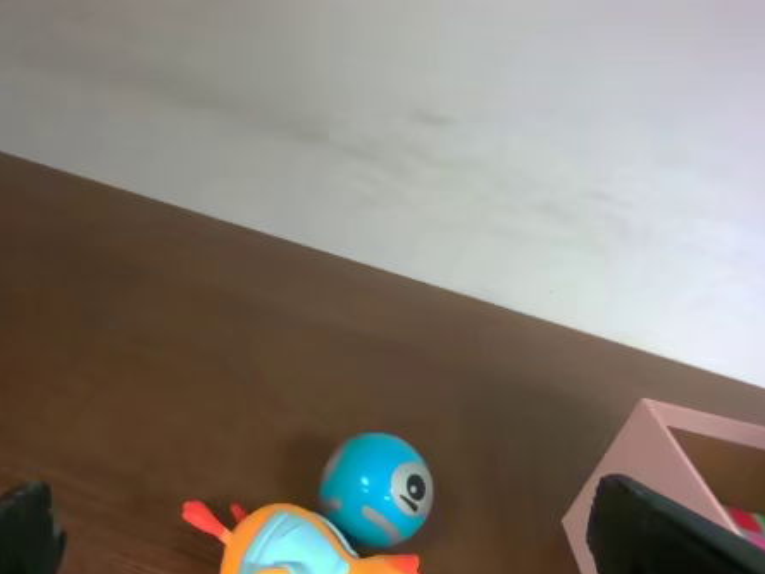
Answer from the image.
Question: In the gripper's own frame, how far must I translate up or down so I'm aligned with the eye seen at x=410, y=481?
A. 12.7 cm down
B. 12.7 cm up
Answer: A

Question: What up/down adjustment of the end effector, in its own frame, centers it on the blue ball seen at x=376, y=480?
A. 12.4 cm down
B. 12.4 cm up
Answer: A

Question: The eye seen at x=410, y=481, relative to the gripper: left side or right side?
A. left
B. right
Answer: B

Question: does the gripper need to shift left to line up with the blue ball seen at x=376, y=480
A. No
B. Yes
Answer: A

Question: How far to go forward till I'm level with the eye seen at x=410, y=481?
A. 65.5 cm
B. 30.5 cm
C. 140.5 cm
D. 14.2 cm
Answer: D

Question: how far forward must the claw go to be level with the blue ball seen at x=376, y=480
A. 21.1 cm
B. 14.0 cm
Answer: B

